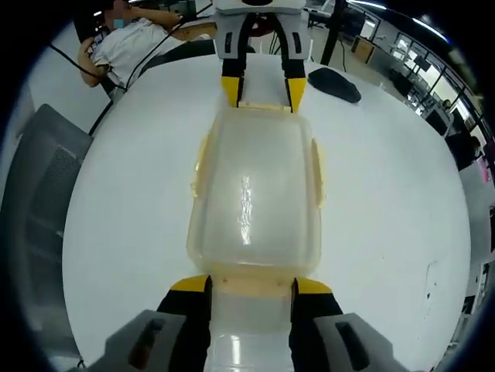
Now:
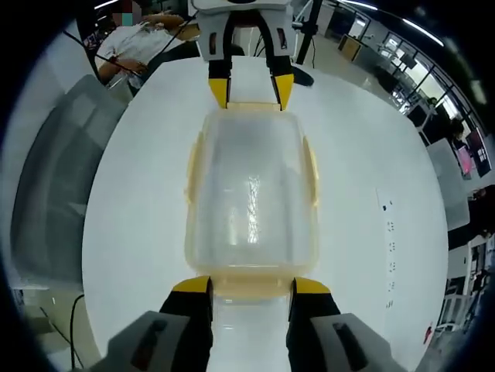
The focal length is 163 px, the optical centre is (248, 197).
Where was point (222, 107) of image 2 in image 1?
moved
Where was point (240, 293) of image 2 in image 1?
moved
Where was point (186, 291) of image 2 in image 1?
on the gripper
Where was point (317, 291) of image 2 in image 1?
on the gripper
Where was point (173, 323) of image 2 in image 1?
on the gripper
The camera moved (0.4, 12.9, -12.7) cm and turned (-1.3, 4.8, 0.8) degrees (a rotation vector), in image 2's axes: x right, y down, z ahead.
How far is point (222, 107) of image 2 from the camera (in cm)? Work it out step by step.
Same point in image 1: it moved, so can't triangulate
Estimated depth ≈ 18.5 cm
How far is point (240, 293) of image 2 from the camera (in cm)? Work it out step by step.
Same point in image 1: it moved, so can't triangulate
Estimated depth ≈ 11.2 cm
